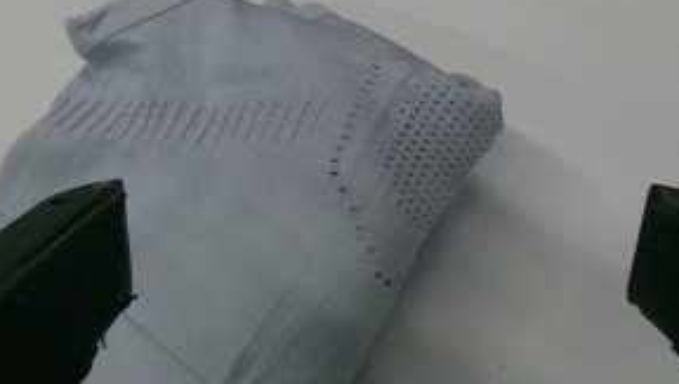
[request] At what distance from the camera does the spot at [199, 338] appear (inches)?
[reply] approx. 6 in
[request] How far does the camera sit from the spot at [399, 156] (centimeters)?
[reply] approx. 15 cm
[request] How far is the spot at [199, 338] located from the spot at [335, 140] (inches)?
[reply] approx. 3 in
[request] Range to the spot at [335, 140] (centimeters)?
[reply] approx. 15 cm
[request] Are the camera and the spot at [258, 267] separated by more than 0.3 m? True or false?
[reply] false
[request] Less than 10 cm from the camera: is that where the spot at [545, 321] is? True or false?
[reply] false
